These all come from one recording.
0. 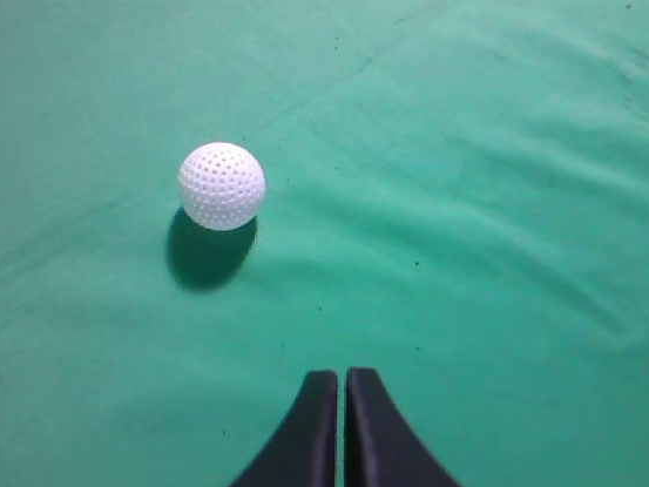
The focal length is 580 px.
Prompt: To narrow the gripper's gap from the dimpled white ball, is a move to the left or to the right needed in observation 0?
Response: left

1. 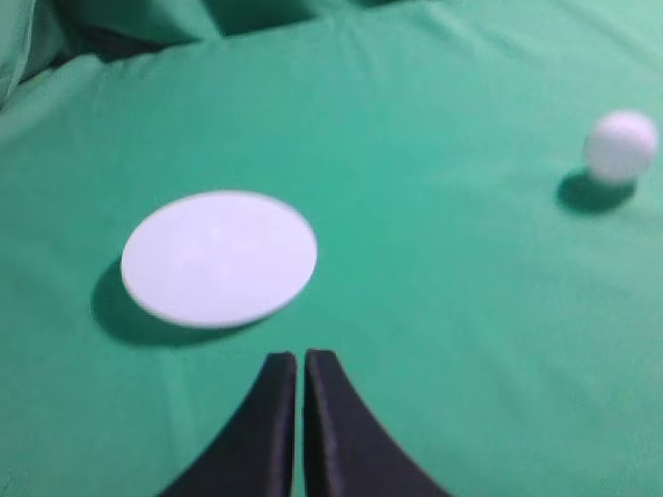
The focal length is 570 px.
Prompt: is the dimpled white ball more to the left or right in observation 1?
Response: right

